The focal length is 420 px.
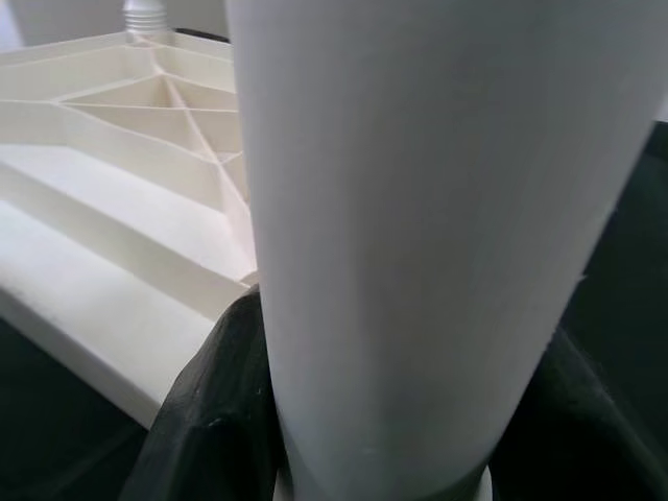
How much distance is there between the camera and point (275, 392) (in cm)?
6.0

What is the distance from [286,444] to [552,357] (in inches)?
1.58

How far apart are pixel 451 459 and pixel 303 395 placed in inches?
0.86

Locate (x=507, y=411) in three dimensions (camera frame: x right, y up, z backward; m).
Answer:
(0.024, -0.022, -0.057)

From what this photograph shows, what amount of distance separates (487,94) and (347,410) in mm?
40

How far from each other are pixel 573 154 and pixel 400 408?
0.035m

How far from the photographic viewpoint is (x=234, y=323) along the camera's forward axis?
65mm

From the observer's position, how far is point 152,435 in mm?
56

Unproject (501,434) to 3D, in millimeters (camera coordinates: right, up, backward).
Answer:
(24, -27, -61)

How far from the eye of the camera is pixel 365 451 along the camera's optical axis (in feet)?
0.182

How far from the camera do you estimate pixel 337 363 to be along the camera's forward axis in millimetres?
51

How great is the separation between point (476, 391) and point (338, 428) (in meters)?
0.018

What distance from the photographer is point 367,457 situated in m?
0.056

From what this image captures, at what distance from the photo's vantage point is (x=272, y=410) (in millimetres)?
61

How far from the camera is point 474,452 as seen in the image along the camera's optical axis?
5.8 centimetres

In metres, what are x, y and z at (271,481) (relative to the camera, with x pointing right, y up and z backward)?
(-0.009, -0.034, -0.062)

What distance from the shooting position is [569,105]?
0.040 meters
